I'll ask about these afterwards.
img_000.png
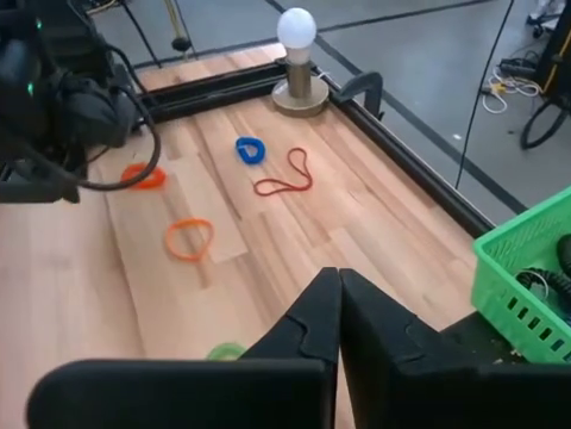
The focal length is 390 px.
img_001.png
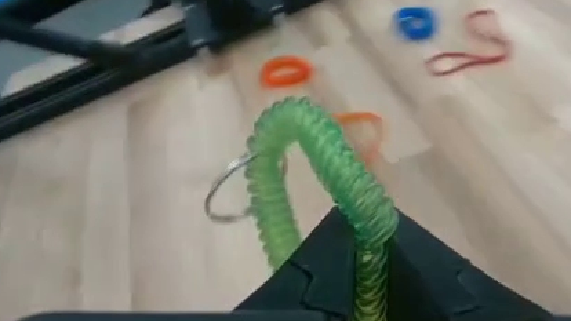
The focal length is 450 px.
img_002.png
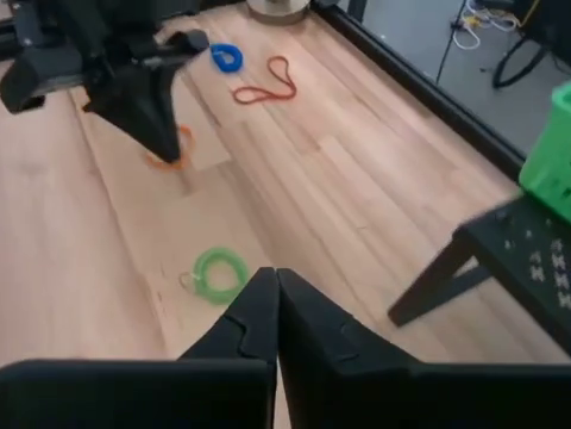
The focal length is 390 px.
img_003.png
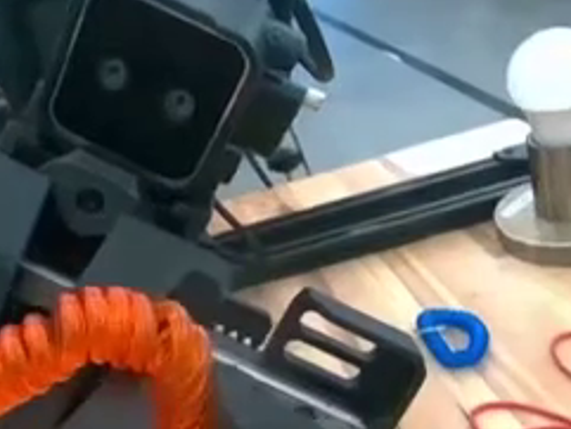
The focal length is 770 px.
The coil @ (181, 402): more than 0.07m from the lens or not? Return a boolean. true
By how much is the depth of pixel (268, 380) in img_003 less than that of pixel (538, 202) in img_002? 0.04m
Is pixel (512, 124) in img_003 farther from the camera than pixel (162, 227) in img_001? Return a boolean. true
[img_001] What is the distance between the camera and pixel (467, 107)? roughly 0.38m
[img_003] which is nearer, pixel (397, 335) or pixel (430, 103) pixel (397, 335)
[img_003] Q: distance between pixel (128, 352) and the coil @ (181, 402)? roughly 0.01m
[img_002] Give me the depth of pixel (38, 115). roughly 0.43m
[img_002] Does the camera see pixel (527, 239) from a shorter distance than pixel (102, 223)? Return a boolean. true
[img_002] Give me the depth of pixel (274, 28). roughly 0.58m
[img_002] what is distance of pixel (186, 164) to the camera roughly 0.41m
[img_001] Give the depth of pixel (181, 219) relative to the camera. roughly 0.41m
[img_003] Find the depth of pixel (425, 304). roughly 0.57m
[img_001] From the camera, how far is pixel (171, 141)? roughly 0.49m
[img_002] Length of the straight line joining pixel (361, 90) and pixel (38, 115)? roughly 0.40m
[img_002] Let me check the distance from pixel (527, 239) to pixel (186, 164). roughly 0.31m
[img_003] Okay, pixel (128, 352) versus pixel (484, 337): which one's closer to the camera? pixel (128, 352)
